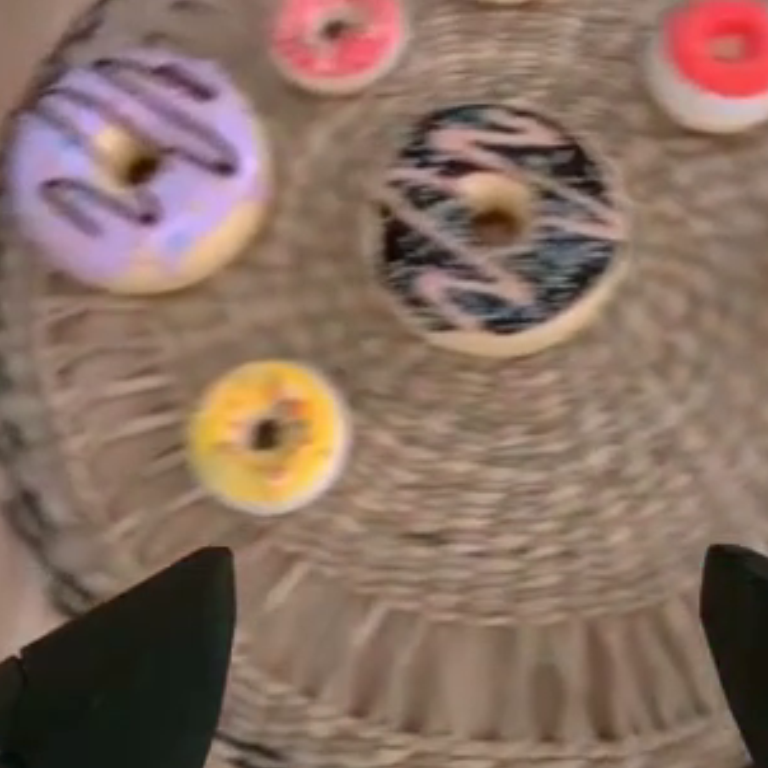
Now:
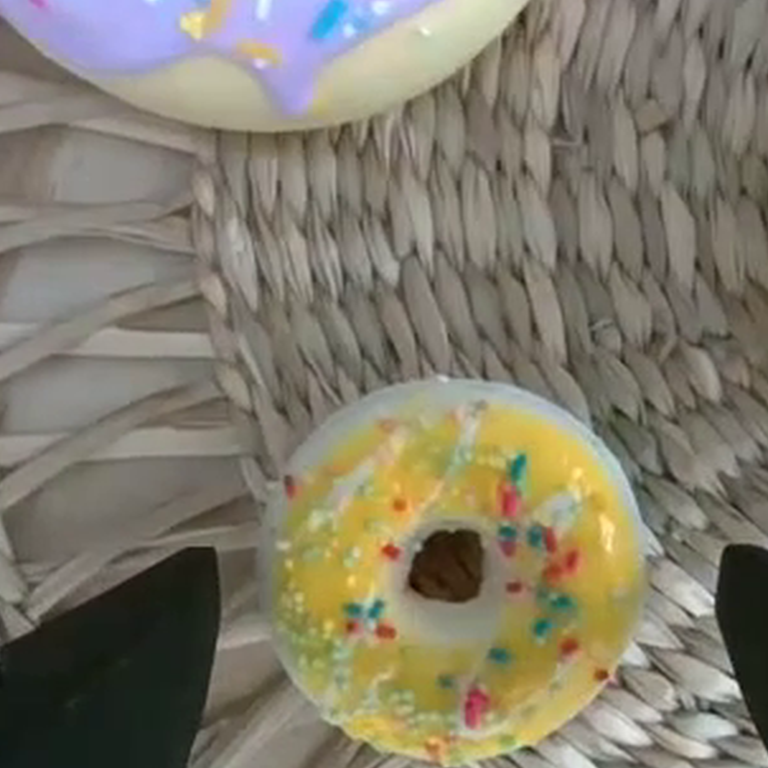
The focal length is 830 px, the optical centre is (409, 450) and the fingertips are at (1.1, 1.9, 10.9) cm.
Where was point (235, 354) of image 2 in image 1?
[172, 382]
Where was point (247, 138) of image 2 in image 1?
[163, 297]
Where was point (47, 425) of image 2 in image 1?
[98, 427]
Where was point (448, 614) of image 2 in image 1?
[266, 452]
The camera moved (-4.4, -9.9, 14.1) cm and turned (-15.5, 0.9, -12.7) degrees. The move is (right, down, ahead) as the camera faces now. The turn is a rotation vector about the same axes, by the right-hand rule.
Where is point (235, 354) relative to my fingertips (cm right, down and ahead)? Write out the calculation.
In image 1: (172, 382)
Lens distortion: small
With the camera's turn undone = (172, 382) rotated by (15.5, -0.9, 12.7) degrees = (189, 88)
Shift in y = 88 - 354 = -266 px
Pixels from centre = 88 - 450 = -362 px
Depth = (focal length * move down - pixels from centre * move ahead) / shift = (830 * (-9.9) - (-362) * 14.1) / (-266) = (-8217 - (-5104.2)) / (-266) = -3112.8 / (-266) = 11.7 cm
Right of the camera = (x - centre x) * depth / focal length = (235 - 409) * 11.7 / 830 = -2.5 cm
Down from the camera = (y - centre y) * depth / focal length = (354 - 450) * 11.7 / 830 = -1.4 cm
Offset = (right, down, depth) - fingertips = (-2.5, -1.4, 11.7) - (1.1, 1.9, 10.9) = (-3.6, -3.3, 0.8) cm
If I closed now, would that point be between the fingertips? no
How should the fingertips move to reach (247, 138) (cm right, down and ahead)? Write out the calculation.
In image 1: (163, 297)
Lens distortion: small
With the camera's turn undone = (163, 297) rotated by (15.5, -0.9, 12.7) degrees = (193, -14)
Shift in y = -14 - 138 = -152 px
Pixels from centre = -14 - 450 = -464 px
Depth = (focal length * move down - pixels from centre * move ahead) / shift = (830 * (-9.9) - (-464) * 14.1) / (-152) = (-8217 - (-6542.4)) / (-152) = -1674.6 / (-152) = 11.0 cm
Right of the camera = (x - centre x) * depth / focal length = (247 - 409) * 11.0 / 830 = -2.1 cm
Down from the camera = (y - centre y) * depth / focal length = (138 - 450) * 11.0 / 830 = -4.1 cm
Offset = (right, down, depth) - fingertips = (-2.1, -4.1, 11.0) - (1.1, 1.9, 10.9) = (-3.2, -6.0, 0.1) cm
If I closed now, would that point be between the fingertips? no
